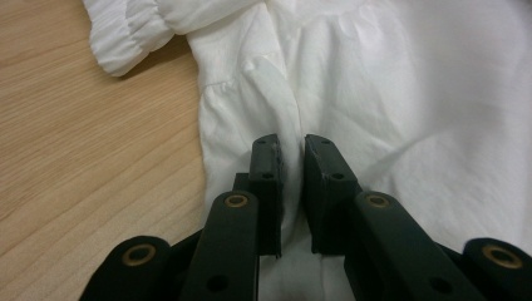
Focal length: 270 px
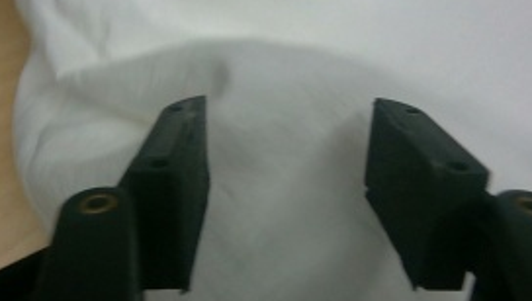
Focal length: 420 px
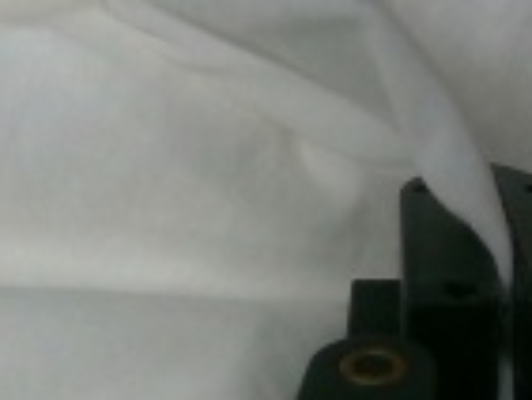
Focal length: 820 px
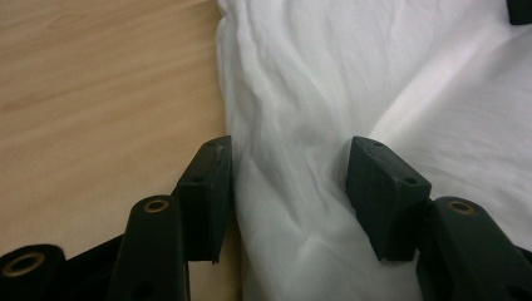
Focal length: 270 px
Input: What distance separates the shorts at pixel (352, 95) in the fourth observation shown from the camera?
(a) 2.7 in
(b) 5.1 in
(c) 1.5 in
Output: (b) 5.1 in
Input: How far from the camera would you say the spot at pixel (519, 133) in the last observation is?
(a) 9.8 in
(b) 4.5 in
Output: (b) 4.5 in
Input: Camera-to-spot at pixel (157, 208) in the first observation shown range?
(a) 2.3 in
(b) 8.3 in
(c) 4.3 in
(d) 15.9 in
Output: (c) 4.3 in
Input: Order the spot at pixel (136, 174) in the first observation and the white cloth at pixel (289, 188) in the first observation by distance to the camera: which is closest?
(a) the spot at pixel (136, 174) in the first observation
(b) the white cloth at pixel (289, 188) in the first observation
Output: (b) the white cloth at pixel (289, 188) in the first observation
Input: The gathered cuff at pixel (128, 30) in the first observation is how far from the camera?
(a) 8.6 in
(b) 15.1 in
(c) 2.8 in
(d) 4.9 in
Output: (d) 4.9 in
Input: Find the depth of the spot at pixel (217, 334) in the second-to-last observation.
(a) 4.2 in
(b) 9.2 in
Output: (a) 4.2 in
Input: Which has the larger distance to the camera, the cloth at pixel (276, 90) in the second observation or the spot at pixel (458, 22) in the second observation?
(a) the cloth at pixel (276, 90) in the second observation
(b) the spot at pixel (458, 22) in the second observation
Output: (b) the spot at pixel (458, 22) in the second observation
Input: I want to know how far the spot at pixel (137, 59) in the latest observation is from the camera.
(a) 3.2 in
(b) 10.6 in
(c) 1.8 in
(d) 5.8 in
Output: (d) 5.8 in
